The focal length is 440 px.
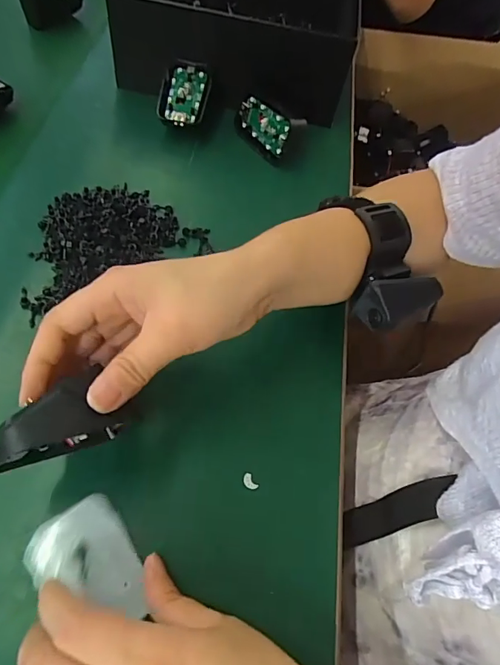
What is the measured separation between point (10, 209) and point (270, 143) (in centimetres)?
23.9

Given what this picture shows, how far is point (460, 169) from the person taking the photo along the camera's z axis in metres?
0.30

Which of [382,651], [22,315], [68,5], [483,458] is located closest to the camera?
[483,458]

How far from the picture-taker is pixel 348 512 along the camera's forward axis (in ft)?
1.03

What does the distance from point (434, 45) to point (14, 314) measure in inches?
32.38

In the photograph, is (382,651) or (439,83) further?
(439,83)

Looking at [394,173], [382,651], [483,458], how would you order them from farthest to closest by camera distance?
[394,173]
[382,651]
[483,458]

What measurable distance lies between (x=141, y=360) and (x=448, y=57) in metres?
0.84

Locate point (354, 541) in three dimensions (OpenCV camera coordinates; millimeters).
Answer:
(73, 146, 304)

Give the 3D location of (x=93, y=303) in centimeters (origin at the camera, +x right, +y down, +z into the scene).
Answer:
(-8.1, -1.5, 22.5)

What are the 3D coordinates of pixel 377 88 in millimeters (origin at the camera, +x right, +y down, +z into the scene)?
(233, -447, 817)

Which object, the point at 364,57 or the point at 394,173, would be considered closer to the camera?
the point at 394,173

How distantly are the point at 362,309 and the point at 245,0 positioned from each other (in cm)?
45.4

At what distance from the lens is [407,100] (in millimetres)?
818

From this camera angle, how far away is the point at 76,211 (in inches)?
13.83

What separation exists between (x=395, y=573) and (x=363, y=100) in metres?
0.82

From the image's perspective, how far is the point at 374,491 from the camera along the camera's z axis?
1.001 feet

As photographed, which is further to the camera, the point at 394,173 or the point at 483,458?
the point at 394,173

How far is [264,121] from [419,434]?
1.016 ft

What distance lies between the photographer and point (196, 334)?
0.748 ft

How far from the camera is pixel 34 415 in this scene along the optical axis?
0.20m

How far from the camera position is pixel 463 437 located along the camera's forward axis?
0.849ft

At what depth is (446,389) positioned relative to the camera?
331mm
